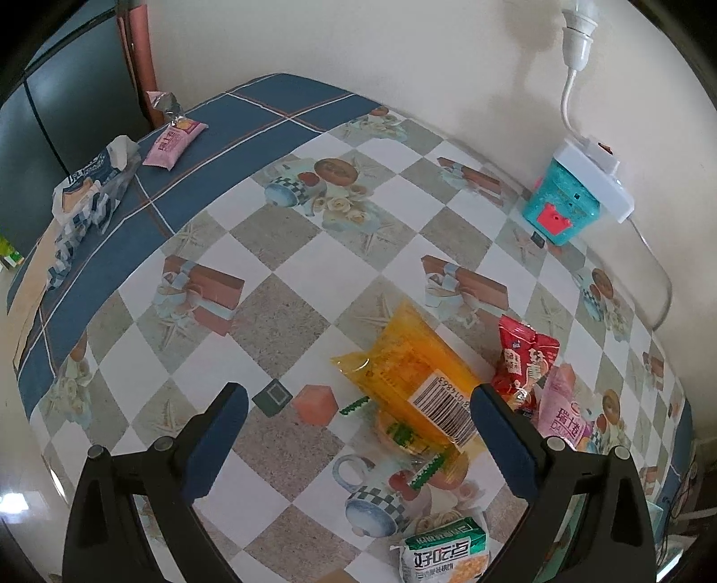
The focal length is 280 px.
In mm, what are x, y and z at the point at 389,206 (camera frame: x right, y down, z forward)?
(32, -102, 262)

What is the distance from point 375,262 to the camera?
0.234 m

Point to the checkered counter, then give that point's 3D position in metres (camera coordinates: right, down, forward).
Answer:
(286, 314), at (-0.054, 0.005, 0.206)

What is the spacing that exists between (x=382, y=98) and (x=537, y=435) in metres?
0.476

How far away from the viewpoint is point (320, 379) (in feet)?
0.626

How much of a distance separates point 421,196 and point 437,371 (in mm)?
207

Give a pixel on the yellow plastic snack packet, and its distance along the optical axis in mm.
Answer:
(412, 381), 140 mm

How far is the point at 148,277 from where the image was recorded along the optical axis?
0.201m

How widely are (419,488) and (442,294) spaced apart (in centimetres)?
15.9

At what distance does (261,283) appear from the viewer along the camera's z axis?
21.4 cm

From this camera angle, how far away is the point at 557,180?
0.219 meters

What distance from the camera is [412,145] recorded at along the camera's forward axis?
313 millimetres

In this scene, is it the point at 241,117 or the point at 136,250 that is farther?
the point at 241,117

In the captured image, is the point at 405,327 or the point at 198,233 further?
the point at 198,233

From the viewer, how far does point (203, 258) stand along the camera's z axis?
0.707 feet

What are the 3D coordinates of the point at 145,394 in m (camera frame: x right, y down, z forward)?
(-0.168, 0.069, 0.163)

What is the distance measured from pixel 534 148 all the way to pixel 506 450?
1.226 feet

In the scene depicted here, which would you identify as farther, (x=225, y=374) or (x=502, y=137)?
(x=502, y=137)

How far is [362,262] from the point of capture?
232 mm
